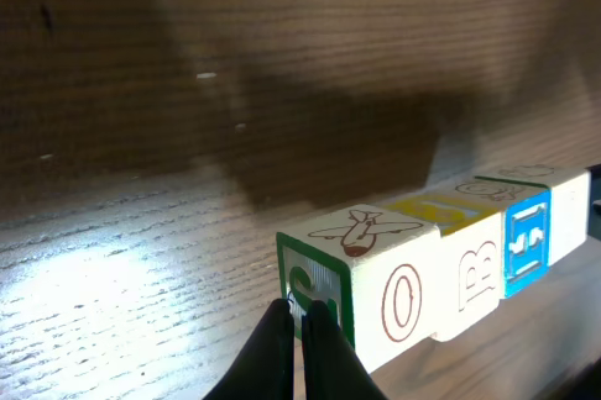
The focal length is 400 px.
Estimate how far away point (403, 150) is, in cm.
16.3
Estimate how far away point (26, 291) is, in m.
0.102
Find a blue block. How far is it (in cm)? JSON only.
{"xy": [526, 241], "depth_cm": 12.9}
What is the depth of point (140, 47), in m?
0.101
